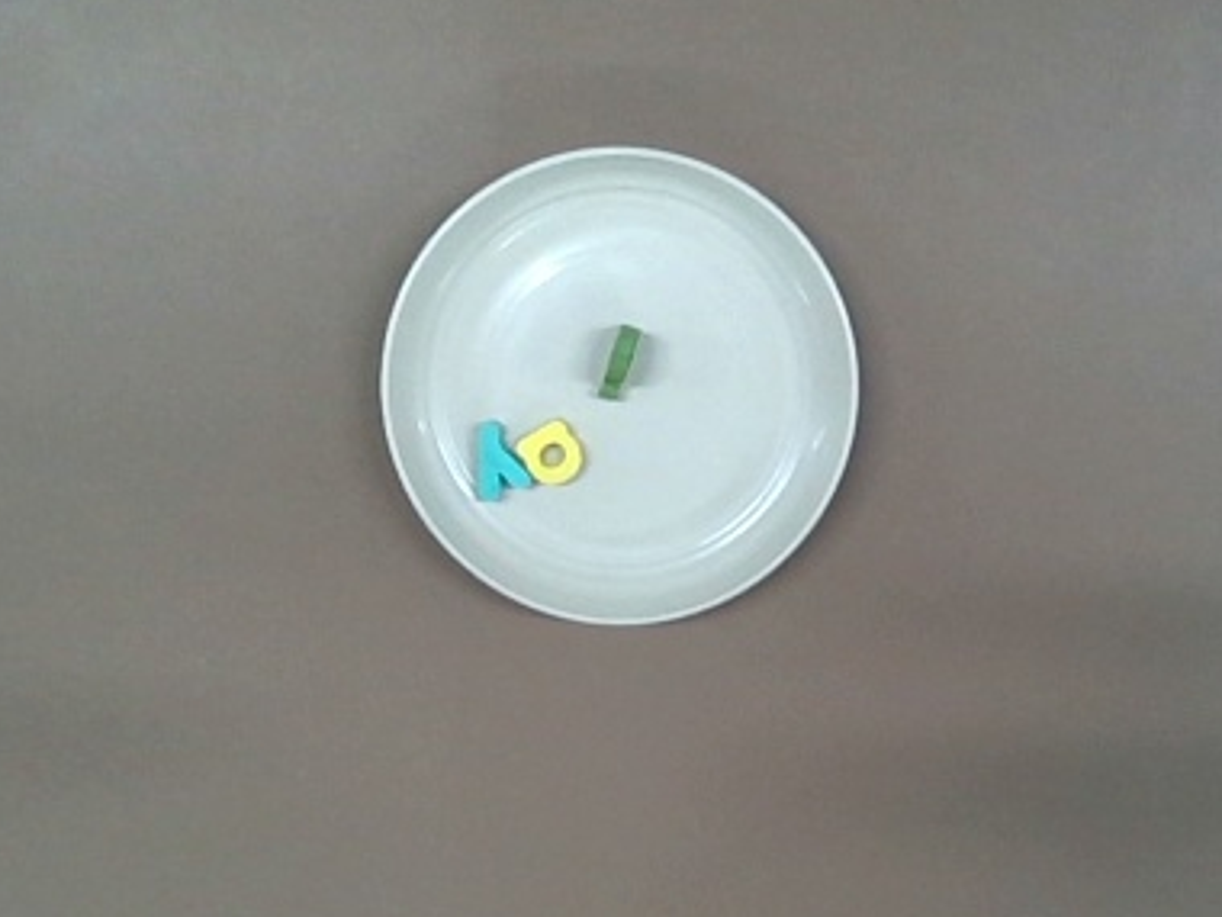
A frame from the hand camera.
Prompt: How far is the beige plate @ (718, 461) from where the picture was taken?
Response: That's 546 millimetres.

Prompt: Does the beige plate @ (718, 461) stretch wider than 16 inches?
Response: no

